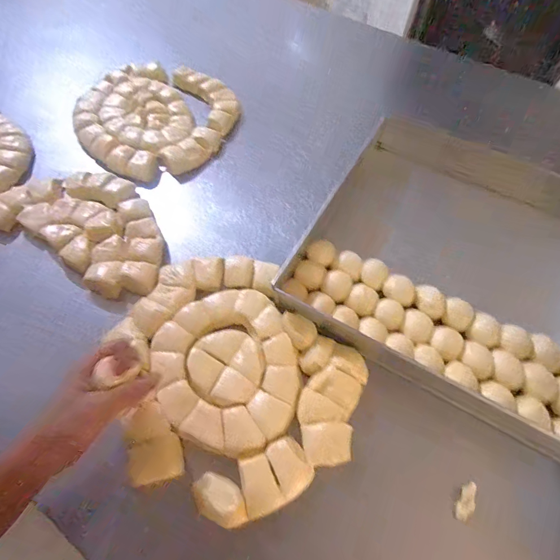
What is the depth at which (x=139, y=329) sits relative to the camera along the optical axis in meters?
0.417

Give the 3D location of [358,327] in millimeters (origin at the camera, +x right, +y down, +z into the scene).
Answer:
(102, 62, 432)

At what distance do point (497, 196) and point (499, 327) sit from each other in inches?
14.44

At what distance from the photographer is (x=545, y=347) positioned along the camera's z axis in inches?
16.85

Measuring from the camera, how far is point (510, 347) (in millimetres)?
425

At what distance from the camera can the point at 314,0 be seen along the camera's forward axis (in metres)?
1.988

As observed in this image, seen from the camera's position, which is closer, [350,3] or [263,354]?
[263,354]

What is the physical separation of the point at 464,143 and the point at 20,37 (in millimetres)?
1296

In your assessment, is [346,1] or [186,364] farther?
[346,1]

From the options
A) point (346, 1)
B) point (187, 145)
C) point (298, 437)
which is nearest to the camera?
point (298, 437)

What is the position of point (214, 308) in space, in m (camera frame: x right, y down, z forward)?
(-0.087, 0.038, 0.437)

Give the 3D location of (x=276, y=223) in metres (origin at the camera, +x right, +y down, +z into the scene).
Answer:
(-0.005, -0.093, 0.549)

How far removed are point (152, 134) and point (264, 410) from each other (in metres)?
0.510

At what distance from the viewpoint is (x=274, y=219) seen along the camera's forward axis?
0.553m

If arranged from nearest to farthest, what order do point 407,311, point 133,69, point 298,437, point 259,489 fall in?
point 259,489 → point 298,437 → point 407,311 → point 133,69

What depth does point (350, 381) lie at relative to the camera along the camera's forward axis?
396 millimetres

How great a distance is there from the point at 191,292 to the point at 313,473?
10.51 inches

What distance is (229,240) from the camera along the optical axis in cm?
52.3

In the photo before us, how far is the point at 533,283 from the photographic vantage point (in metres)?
0.621

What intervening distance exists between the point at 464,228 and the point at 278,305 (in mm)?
505

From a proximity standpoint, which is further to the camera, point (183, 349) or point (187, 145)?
point (187, 145)

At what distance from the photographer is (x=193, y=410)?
0.377m

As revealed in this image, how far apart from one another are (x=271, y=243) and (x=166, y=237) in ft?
0.531
